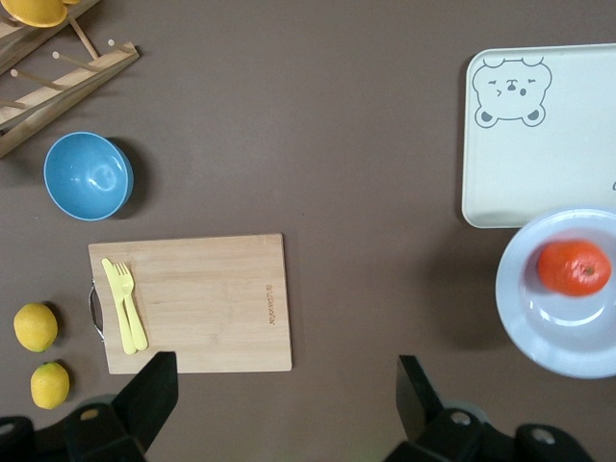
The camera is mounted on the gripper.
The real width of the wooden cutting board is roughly 323 mm.
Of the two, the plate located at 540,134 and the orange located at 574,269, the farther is the plate.
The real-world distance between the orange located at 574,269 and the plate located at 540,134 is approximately 223 mm.
